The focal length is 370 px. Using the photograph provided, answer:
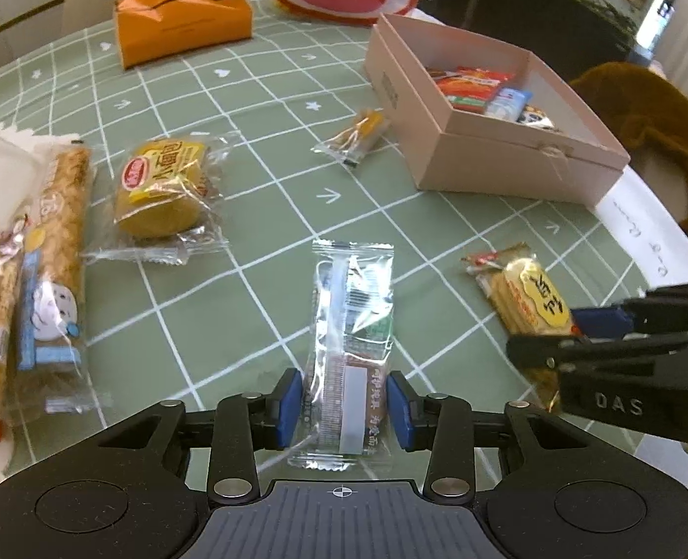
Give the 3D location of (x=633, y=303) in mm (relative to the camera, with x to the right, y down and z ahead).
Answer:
(162, 12, 160)

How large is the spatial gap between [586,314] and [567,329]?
0.016 meters

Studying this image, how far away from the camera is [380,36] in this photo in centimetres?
29.4

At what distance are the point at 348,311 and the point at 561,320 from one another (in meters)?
0.126

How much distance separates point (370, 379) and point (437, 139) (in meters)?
0.157

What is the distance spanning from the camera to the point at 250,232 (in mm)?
210

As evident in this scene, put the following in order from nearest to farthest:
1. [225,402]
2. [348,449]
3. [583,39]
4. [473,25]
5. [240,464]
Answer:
[240,464] → [225,402] → [348,449] → [583,39] → [473,25]

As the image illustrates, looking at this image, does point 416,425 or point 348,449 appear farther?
point 348,449

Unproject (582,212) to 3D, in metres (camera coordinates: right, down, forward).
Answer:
(0.218, -0.063, 0.283)

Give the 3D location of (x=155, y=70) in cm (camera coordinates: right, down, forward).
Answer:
(-19.4, -21.9, 30.1)

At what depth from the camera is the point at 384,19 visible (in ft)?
0.934

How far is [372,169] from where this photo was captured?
25.8cm

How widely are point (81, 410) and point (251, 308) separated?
0.105 metres

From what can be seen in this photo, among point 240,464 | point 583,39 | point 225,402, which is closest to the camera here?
point 240,464

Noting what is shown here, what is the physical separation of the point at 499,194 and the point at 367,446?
0.717ft

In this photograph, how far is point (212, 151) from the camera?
243 mm

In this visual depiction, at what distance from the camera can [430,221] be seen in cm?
23.9

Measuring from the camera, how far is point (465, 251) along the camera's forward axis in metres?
0.230

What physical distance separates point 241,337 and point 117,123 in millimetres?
229

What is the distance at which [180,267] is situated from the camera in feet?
0.626

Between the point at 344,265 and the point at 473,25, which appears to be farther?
the point at 473,25

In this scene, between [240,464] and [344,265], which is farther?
[344,265]

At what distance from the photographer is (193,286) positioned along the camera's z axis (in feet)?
0.611
